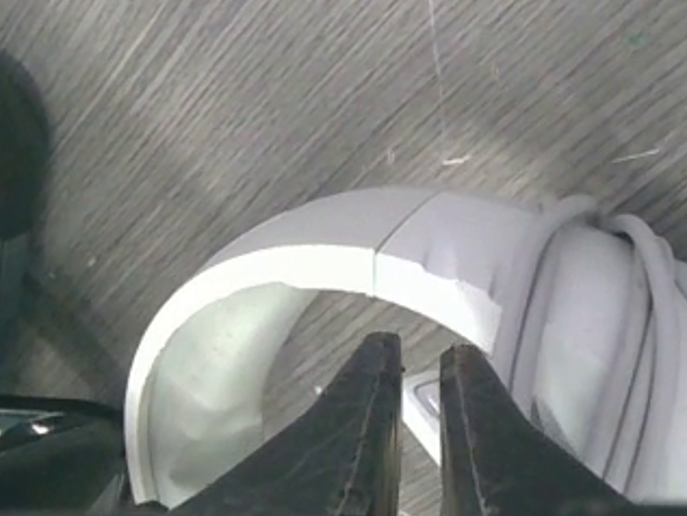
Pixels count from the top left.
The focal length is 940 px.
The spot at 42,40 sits 0.295m from the camera.
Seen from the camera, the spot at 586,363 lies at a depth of 0.165m.
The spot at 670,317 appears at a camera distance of 0.170m.
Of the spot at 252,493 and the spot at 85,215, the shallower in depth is the spot at 252,493.
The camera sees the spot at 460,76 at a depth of 0.232m.
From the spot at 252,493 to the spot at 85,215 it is 0.246m.
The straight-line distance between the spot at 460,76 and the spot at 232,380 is 0.103m.
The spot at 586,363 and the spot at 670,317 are 0.020m apart.
